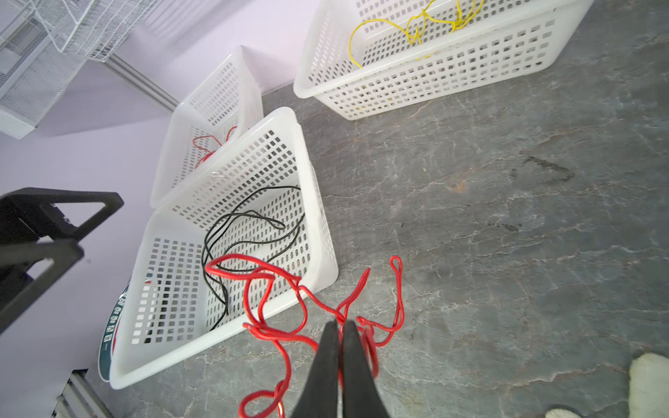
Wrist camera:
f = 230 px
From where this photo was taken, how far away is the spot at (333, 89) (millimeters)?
Approximately 323 mm.
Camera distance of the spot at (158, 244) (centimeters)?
Approximately 41.9 cm.
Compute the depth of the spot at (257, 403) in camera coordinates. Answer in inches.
Approximately 11.7 in.
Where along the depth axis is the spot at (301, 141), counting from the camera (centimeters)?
Approximately 28.7 cm.
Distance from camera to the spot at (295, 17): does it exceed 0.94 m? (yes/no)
No.
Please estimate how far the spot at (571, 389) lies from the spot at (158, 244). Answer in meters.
Approximately 0.555 m.
